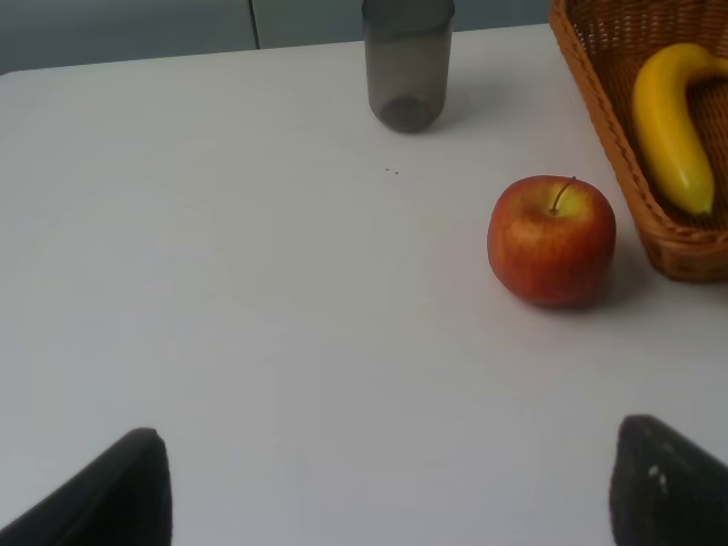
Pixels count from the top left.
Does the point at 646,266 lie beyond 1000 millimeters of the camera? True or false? false
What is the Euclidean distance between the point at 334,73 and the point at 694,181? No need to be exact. 323 millimeters
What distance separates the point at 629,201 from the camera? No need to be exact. 446 millimeters
